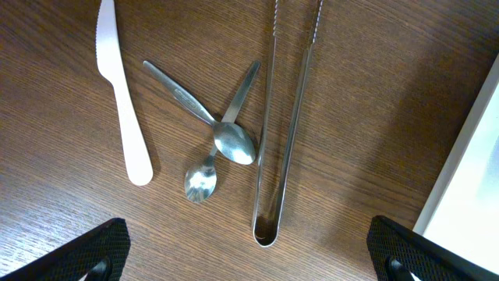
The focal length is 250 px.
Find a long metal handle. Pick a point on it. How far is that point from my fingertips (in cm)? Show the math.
Where the fingertips would meet: at (247, 231), depth ≈ 9.5 cm
Long metal handle: at (191, 104), depth ≈ 22.9 cm
Forward = object depth - fingertip depth = 22.9 - 9.5 = 13.4 cm
Right of the fingertips ≈ -5.2 cm
Down from the fingertips ≈ -6.7 cm
Straight-line distance = sqrt(forward^2 + right^2 + down^2) = sqrt(13.4^2 + (-5.2)^2 + (-6.7)^2) = 15.9 cm
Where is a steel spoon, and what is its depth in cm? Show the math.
Location: (232, 140)
Edges: (165, 74), (252, 161)
Span in the image = sqrt((252 - 165)^2 + (161 - 74)^2) = 123 px
Physical span ≈ 11.1 cm
Distance from the camera = focal length * physical span / span in the image = 250 * 11.1 / 123 = 22.6 cm
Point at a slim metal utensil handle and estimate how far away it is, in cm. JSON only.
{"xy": [266, 240], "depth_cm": 23.0}
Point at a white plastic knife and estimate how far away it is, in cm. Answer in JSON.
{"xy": [110, 63], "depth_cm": 22.6}
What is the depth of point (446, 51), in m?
0.240
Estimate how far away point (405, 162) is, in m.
0.236
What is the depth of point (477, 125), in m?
0.185
